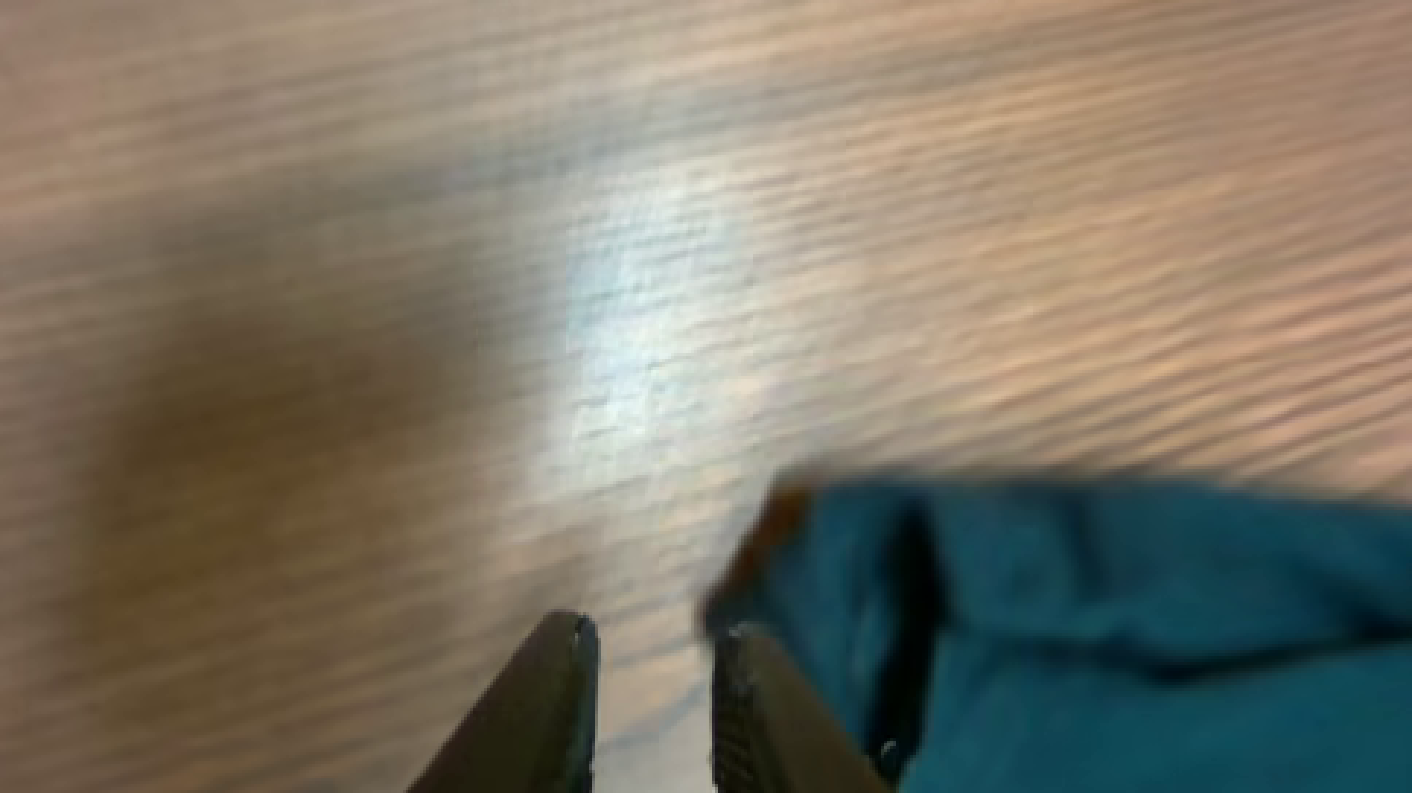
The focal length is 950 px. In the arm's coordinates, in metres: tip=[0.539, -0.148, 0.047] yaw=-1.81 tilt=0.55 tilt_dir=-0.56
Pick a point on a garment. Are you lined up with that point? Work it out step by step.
Garment: at (1136, 663)
Where the gripper would land: (587, 560)
Offset right in the image ≈ 0.098 m
Offset up in the image ≈ -0.020 m
Image right, in the arm's axes = (cos(yaw), sin(yaw)) = (cos(-1.81), sin(-1.81)) = (-0.237, -0.972)
Image up, in the arm's axes = (-sin(yaw), cos(yaw)) = (0.972, -0.237)
Move = offset right × image right + offset up × image up = 0.098 × (-0.237, -0.972) + (-0.020) × (0.972, -0.237) = (-0.043, -0.091) m
Target = tip + move = (0.539, -0.148) + (-0.043, -0.091) = (0.496, -0.239) m
Length of the move = √((-0.043)² + (-0.091)²) = 0.101 m
Lined up (within 0.02 m)? 0.101 ≥ 0.02, so no
